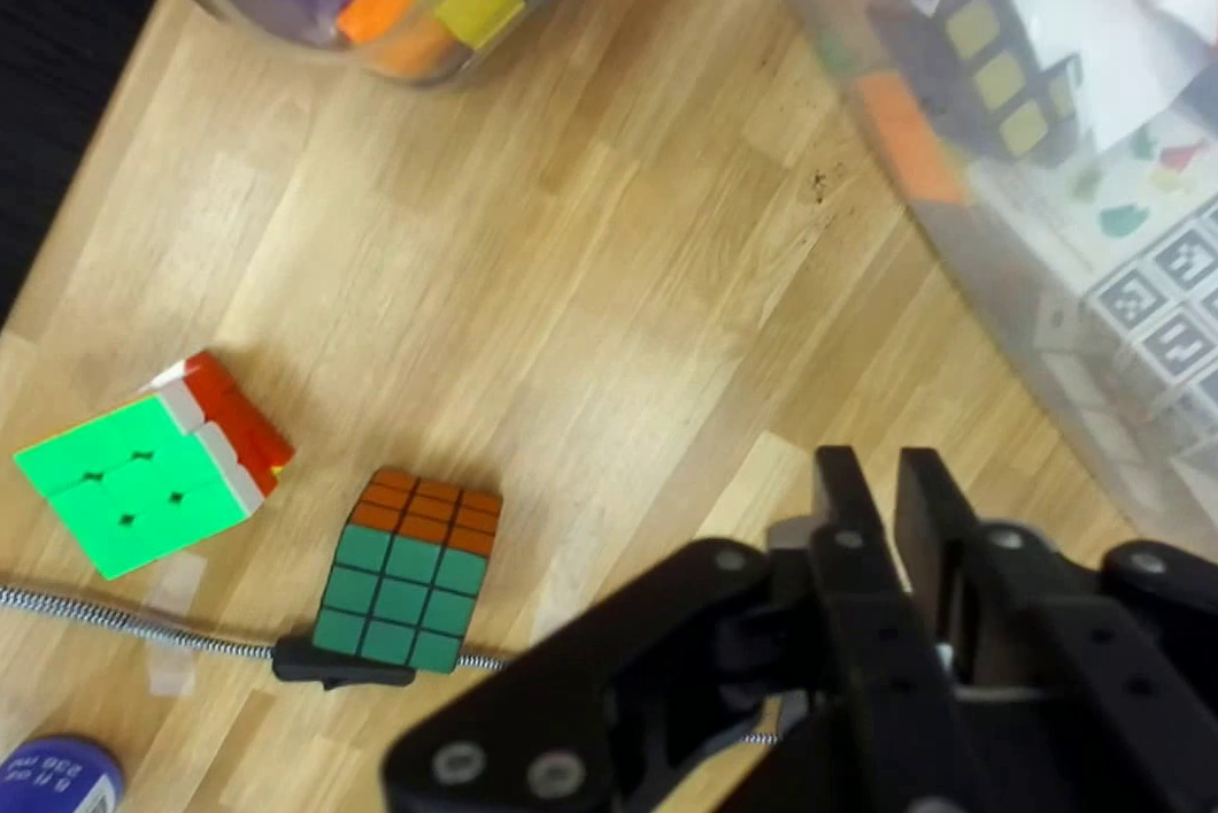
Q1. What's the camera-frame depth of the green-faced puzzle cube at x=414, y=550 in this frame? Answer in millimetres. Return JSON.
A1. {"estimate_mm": 321}

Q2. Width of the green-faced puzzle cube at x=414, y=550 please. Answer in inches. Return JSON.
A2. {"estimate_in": 2.1}

